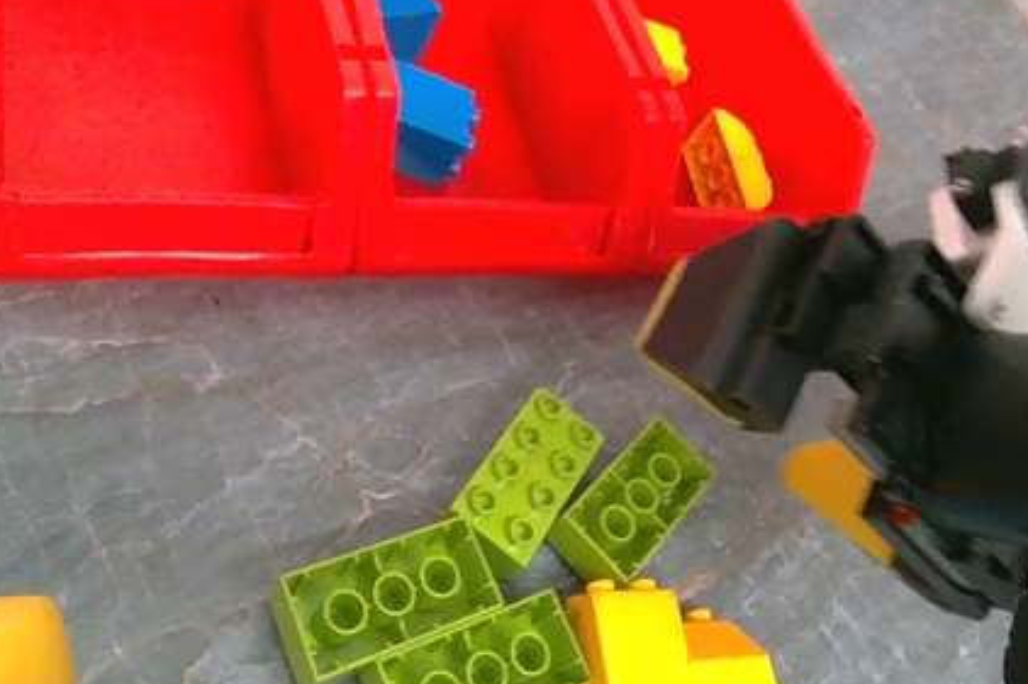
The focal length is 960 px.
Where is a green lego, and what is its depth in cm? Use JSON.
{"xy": [512, 497], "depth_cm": 32.7}
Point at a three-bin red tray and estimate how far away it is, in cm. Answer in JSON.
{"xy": [176, 83], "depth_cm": 38.6}
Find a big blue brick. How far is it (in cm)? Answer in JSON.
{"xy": [410, 10], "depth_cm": 41.9}
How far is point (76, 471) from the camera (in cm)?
29.1
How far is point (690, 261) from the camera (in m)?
0.301
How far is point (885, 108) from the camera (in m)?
0.617
